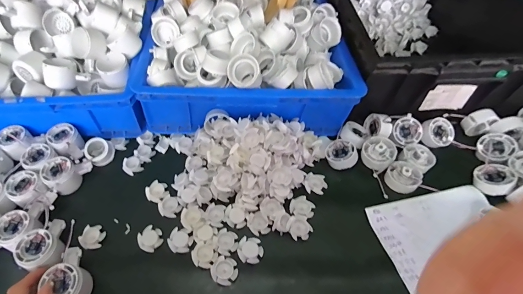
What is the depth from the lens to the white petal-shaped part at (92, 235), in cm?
48.4
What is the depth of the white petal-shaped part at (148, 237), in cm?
47.7
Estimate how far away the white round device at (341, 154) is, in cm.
54.1
